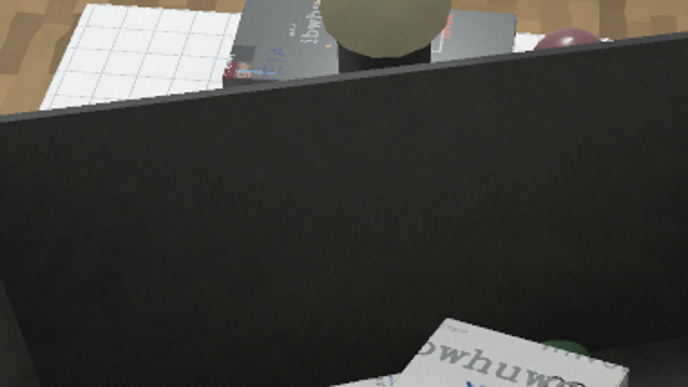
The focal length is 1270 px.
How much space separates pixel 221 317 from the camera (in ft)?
2.039

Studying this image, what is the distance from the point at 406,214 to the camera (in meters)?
0.590

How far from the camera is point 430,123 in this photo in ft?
1.809

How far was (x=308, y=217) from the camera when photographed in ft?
1.908

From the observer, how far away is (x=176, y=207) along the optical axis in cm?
56.4

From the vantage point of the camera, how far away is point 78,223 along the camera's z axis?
0.562 m
